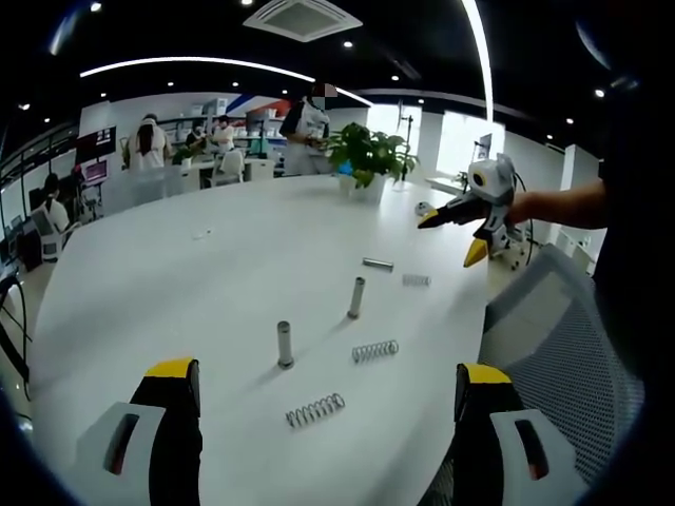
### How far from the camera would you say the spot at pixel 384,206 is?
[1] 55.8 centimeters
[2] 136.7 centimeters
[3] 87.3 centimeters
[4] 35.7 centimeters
3

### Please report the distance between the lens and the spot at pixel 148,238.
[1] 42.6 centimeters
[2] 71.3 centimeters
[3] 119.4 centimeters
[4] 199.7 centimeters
1

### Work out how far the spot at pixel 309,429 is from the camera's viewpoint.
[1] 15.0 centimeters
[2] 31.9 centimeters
1

